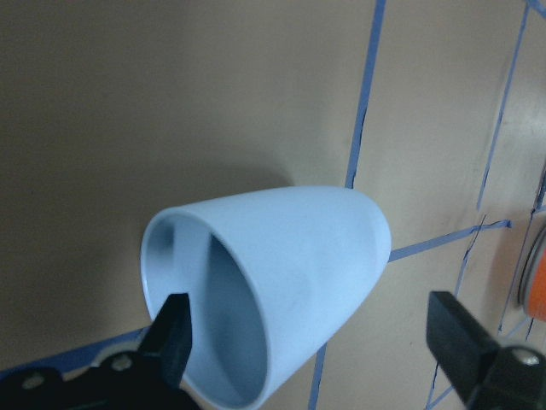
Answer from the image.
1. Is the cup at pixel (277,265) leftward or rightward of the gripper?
The cup at pixel (277,265)? left.
